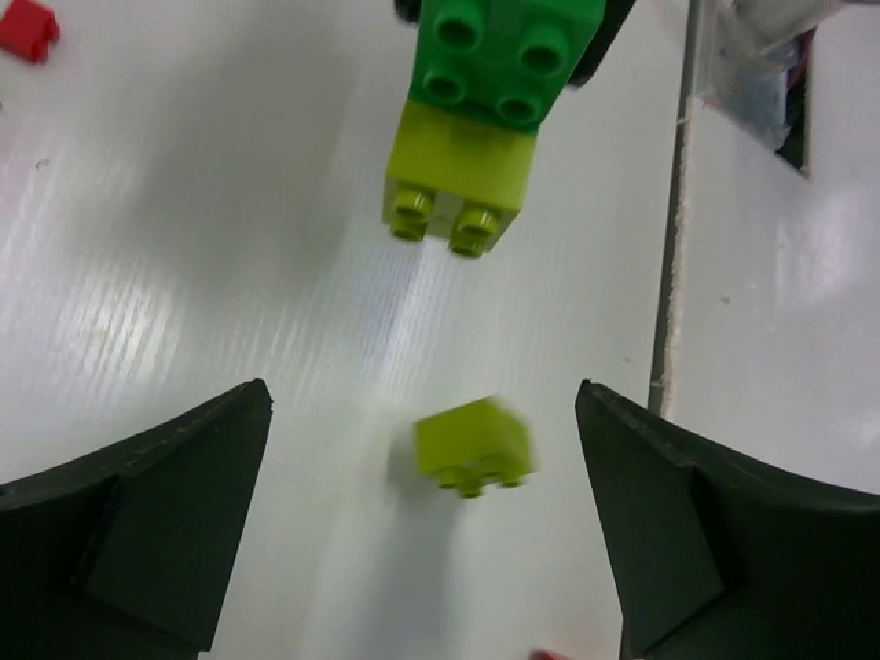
Nearer to camera: the green lego @ (472, 446), or the green end brick @ (497, 61)?
the green end brick

the green lego @ (472, 446), width
Report lengths in centimetres.
3.9 centimetres

How far is the green end brick @ (497, 61) from the green lego @ (472, 446) (centimetres)?
11.7 centimetres

